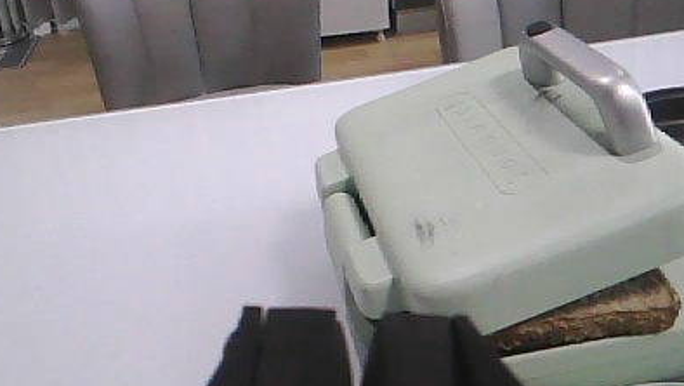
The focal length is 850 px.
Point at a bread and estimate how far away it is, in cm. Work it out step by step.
Location: (639, 305)
Edges: (522, 352), (676, 293)
Apparent span = √((676 - 522)² + (352 - 293)²) = 165 px
Actual span ≈ 8.2 cm
Depth = focal length × actual span / apparent span = 850 × 8.2 / 165 = 42.2 cm
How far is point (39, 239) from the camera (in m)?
0.69
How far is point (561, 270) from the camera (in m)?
0.41
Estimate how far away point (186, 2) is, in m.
1.75
